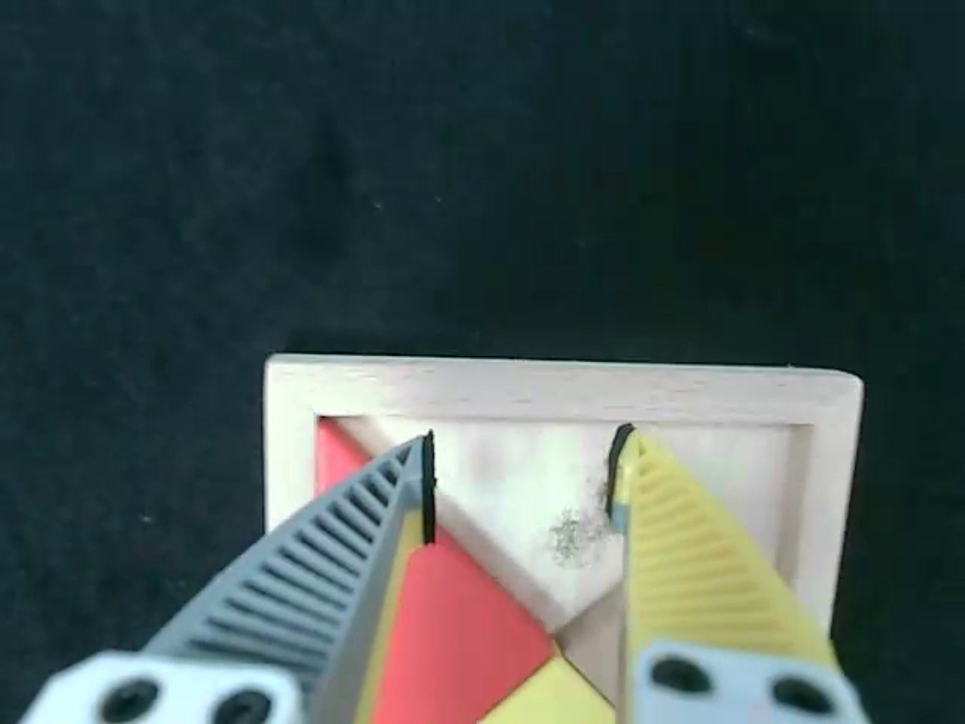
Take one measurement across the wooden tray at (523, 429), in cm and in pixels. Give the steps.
True size ≈ 5.7 cm
Edge pixels: (556, 629), (564, 363)
Apparent size = sqrt((564 - 556)^2 + (629 - 363)^2) = 266 px
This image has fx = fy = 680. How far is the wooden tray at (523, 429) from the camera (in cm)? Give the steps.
Distance from the camera = focal length * true size / apparent size = 680 * 5.7 / 266 = 14.6 cm
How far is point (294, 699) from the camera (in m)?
0.070
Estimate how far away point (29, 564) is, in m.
0.132
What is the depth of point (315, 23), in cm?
12.0
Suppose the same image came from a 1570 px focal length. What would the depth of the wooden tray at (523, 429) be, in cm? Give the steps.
Distance from the camera = focal length * true size / apparent size = 1570 * 5.7 / 266 = 33.6 cm
